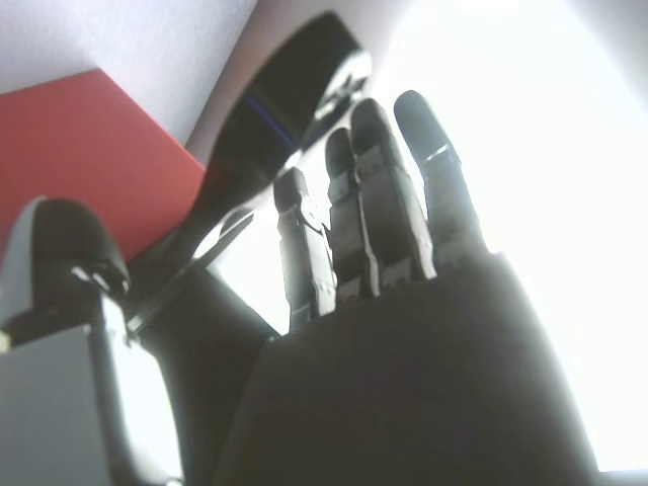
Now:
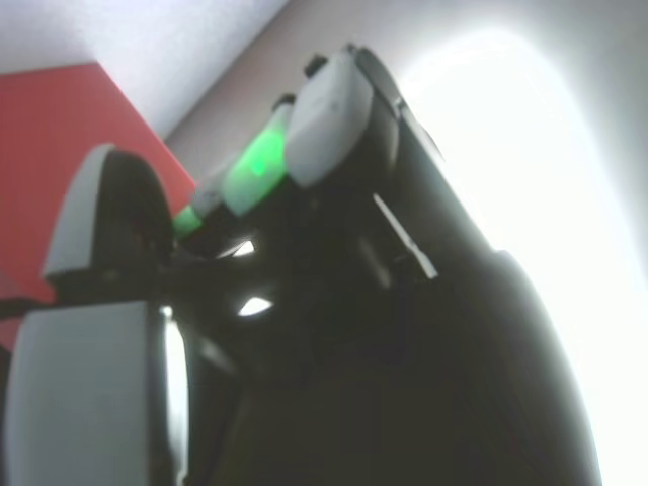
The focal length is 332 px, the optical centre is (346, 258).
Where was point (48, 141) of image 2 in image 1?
[61, 140]
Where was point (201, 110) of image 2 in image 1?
[212, 108]
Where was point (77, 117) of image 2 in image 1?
[84, 118]
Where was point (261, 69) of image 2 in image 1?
[257, 55]
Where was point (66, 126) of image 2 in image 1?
[75, 126]
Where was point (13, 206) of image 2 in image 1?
[37, 197]
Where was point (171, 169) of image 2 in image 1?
[175, 154]
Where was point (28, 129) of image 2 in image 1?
[43, 132]
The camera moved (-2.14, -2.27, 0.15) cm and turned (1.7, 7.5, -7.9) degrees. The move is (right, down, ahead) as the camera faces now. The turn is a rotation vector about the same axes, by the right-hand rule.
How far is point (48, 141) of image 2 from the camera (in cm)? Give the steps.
Same point in image 1: (61, 140)
Lens distortion: small
Corrected for the turn = (61, 140) rotated by (-1.7, -7.5, 7.9) degrees = (2, 91)
Parallax in y = 91 − 141 = -50 px
Pixels from centre = 91 − 258 = -167 px
Depth = (focal length × move down − pixels from centre × move ahead) ÷ parallax = (332 × (-2.27) − (-167) × 0.15) ÷ (-50) = (-753.64 − (-25.05)) ÷ (-50) = -728.59 ÷ (-50) = 14.6 cm
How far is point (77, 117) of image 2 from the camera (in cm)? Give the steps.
Same point in image 1: (84, 118)
Lens distortion: small
Corrected for the turn = (84, 118) rotated by (-1.7, -7.5, 7.9) degrees = (35, 72)
Parallax in y = 72 − 117 = -45 px
Pixels from centre = 72 − 258 = -186 px
Depth = (focal length × move down − pixels from centre × move ahead) ÷ parallax = (332 × (-2.27) − (-186) × 0.15) ÷ (-45) = (-753.64 − (-27.9)) ÷ (-45) = -725.74 ÷ (-45) = 16.1 cm
